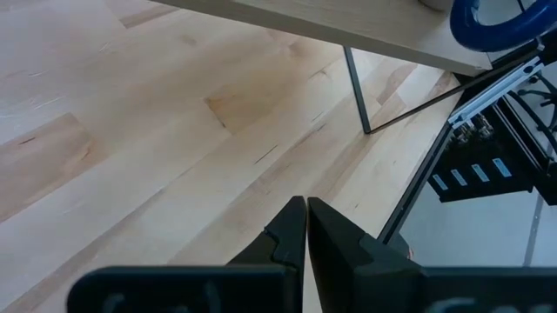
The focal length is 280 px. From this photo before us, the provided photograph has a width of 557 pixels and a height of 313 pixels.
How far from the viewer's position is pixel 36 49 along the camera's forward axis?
211mm

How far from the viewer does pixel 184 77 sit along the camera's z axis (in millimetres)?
261

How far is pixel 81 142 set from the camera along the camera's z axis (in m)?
0.208

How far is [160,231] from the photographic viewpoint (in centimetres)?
21.7

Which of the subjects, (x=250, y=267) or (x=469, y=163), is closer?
(x=250, y=267)

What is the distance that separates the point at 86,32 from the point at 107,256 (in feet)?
0.593

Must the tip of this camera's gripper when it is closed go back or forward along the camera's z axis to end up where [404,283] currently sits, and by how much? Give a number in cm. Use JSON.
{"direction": "back", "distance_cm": 7.0}

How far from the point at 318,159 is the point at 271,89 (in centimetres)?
9.2

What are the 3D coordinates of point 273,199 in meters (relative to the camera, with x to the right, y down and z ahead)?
(-0.007, 0.039, 0.269)

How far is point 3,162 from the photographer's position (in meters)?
0.185

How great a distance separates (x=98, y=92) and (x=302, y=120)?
0.629 feet

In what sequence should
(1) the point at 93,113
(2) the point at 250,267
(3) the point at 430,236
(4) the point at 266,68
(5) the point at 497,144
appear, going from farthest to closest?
(3) the point at 430,236
(5) the point at 497,144
(4) the point at 266,68
(1) the point at 93,113
(2) the point at 250,267

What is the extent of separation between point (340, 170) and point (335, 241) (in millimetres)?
255

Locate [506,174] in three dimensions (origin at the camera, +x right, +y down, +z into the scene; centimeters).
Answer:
(43.7, 2.9, 53.8)

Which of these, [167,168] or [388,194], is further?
[388,194]

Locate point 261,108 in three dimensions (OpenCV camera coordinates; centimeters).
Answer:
(-2.0, -5.3, 29.1)

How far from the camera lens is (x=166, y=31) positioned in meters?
0.265

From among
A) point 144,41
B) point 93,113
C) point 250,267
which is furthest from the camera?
point 144,41

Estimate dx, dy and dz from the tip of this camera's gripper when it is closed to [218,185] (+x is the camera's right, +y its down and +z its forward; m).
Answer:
(-0.065, 0.004, 0.138)

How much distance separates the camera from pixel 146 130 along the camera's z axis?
23.2 cm

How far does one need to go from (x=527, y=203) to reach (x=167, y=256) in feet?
9.717

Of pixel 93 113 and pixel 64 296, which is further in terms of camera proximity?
pixel 93 113

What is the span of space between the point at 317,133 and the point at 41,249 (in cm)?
25.5

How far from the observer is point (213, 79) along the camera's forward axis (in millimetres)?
274

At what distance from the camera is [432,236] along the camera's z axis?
1.620 meters

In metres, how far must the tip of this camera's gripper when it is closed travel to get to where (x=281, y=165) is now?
0.175

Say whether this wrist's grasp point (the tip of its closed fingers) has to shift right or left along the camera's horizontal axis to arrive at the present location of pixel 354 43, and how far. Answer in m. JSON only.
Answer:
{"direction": "right", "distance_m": 0.033}
